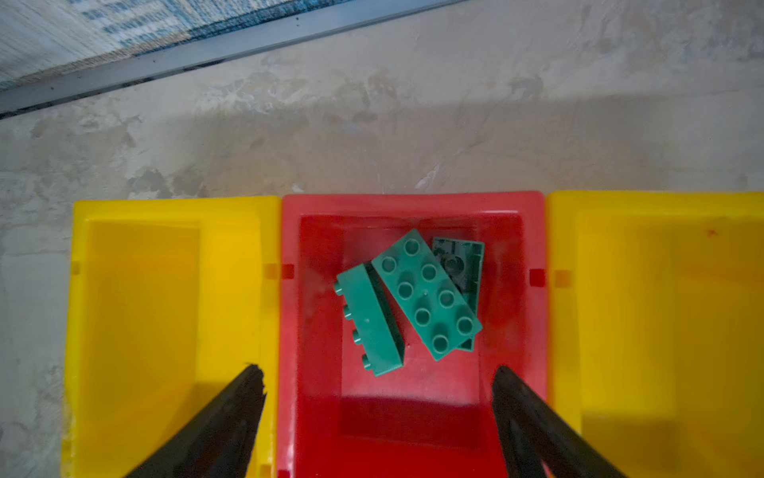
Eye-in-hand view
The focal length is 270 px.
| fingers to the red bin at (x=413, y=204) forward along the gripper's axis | 2.1 in. |
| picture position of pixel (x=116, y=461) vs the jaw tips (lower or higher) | Lower. |
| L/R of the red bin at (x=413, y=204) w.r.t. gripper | Right. |
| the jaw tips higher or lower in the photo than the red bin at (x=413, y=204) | Lower. |
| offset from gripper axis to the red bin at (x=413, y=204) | Right 0.7 in; up 1.7 in. |
